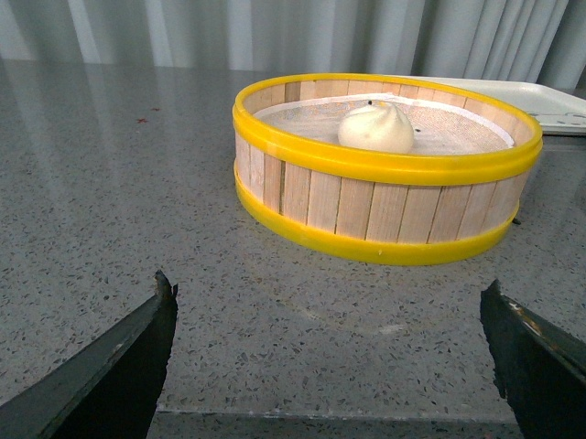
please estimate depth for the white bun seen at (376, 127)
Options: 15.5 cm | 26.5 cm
26.5 cm
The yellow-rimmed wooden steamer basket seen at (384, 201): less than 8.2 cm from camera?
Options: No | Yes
No
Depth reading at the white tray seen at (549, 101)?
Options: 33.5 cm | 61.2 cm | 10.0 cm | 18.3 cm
61.2 cm
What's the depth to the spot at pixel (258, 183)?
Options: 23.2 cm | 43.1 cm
23.2 cm
